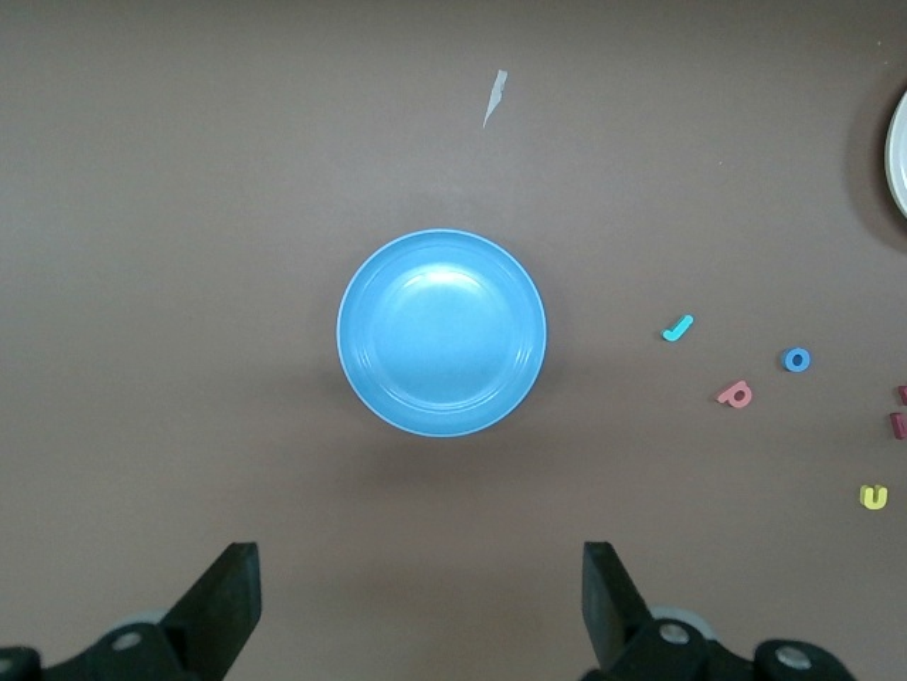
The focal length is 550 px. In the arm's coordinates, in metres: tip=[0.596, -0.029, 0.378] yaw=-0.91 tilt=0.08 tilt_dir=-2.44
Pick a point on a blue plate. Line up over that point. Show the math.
Blue plate: pixel (442, 315)
Where the gripper would land: (446, 346)
Offset right in the picture ≈ -0.002 m
Offset up in the picture ≈ 0.030 m
Picture right, in the arm's axes = (cos(yaw), sin(yaw)) = (cos(-0.91), sin(-0.91)) = (0.614, -0.790)
Picture up, in the arm's axes = (-sin(yaw), cos(yaw)) = (0.790, 0.614)
Move = offset right × picture right + offset up × picture up = -0.002 × (0.614, -0.790) + 0.030 × (0.790, 0.614) = (0.022, 0.020) m
New position = tip + move = (0.596, -0.029) + (0.022, 0.020) = (0.618, -0.009) m
Distance to move = √(0.022² + 0.020²) = 0.030 m
Lined up already (within 0.02 m)? 0.030 ≥ 0.02, so no
